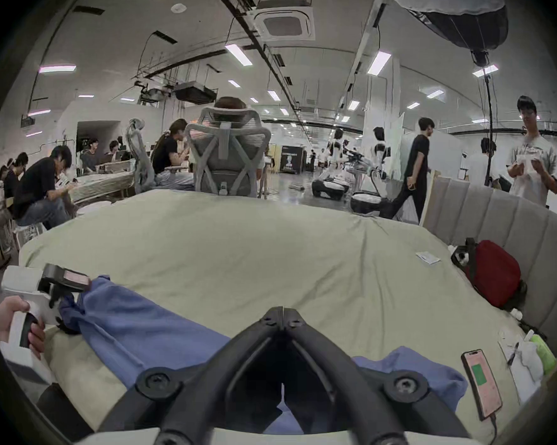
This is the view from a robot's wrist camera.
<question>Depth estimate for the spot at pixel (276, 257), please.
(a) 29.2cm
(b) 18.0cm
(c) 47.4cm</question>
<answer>c</answer>
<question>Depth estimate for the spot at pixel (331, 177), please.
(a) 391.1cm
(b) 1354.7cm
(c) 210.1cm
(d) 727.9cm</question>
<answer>a</answer>
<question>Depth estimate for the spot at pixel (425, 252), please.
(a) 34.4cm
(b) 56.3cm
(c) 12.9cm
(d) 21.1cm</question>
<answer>b</answer>
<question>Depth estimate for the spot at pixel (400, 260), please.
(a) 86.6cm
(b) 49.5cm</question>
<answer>b</answer>
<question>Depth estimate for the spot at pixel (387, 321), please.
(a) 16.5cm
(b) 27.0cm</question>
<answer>b</answer>
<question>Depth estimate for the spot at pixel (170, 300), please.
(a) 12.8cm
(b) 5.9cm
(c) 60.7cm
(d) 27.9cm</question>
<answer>d</answer>
